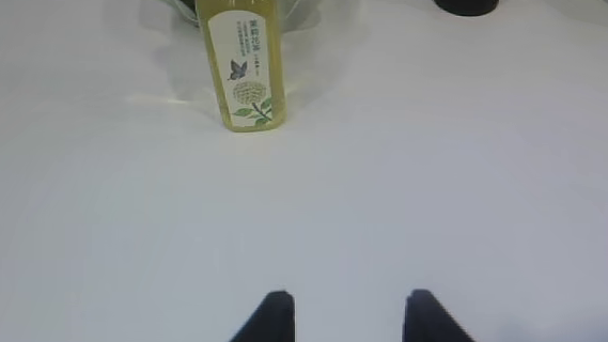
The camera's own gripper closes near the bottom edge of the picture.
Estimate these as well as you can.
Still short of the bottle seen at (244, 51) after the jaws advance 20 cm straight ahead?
Yep.
